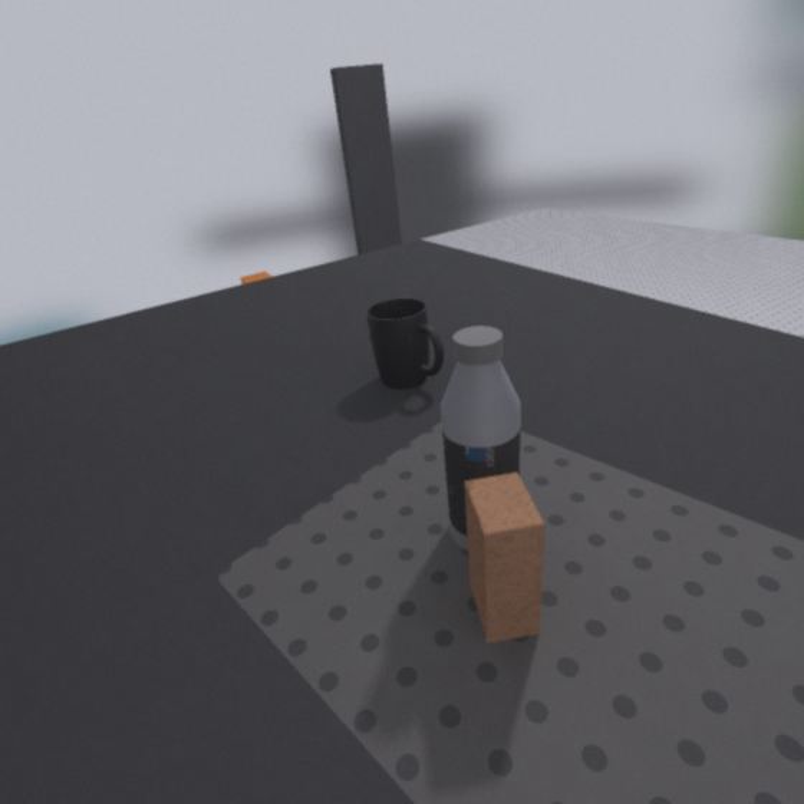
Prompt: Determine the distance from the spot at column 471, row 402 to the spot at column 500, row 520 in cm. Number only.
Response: 7.6

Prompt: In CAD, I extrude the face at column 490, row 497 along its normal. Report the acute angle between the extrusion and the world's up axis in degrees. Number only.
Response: 0

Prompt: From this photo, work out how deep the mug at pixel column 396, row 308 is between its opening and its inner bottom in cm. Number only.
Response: 8.5

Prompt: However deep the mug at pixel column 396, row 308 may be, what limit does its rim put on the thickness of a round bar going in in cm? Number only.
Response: 6.7

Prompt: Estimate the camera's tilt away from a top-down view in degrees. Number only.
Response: 60

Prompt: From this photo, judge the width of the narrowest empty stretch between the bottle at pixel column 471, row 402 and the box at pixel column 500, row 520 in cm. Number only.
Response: 2.3

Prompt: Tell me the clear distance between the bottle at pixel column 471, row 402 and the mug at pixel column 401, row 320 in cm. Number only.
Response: 18.9

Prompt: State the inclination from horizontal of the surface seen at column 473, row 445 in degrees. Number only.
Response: 90

